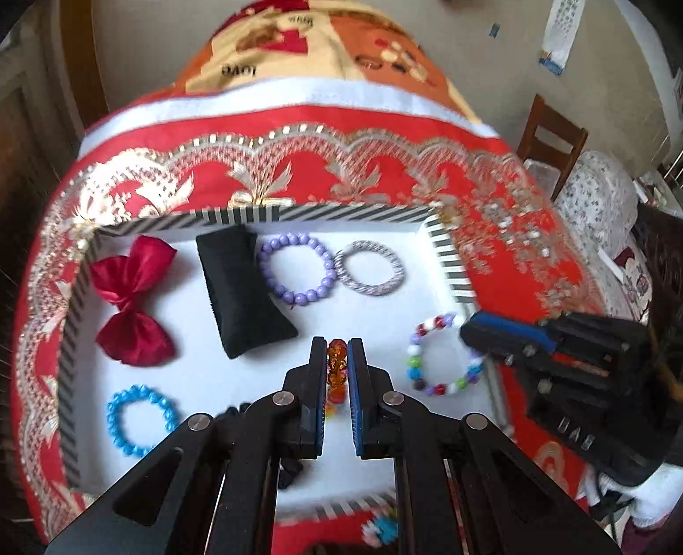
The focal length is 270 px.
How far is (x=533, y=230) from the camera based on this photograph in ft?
1.150

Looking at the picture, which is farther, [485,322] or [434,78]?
[434,78]

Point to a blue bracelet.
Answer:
[141, 420]

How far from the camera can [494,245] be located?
30.7 centimetres

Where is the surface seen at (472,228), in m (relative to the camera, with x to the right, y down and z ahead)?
(0.165, -0.063, 0.313)

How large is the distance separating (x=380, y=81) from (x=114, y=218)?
40.7cm

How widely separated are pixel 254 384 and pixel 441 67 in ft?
2.773

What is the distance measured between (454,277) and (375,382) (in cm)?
16.6

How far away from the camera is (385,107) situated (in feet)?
1.085

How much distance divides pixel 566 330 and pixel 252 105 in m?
0.390

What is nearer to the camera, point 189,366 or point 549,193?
point 189,366

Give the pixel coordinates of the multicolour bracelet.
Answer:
(444, 355)

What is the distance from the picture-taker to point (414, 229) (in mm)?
275

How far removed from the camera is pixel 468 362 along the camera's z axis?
8.21 inches

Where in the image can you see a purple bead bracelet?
[294, 269]

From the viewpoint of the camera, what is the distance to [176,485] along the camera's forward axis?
41 mm

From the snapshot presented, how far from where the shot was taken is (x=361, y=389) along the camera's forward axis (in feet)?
0.276

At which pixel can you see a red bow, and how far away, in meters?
(130, 297), 0.166 meters

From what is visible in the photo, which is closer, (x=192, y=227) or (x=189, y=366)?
(x=189, y=366)

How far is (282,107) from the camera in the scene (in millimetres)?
290

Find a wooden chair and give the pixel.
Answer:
(551, 134)

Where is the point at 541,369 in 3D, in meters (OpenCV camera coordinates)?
(0.094, 0.042, 0.097)

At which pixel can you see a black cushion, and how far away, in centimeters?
(243, 292), 17.8 centimeters
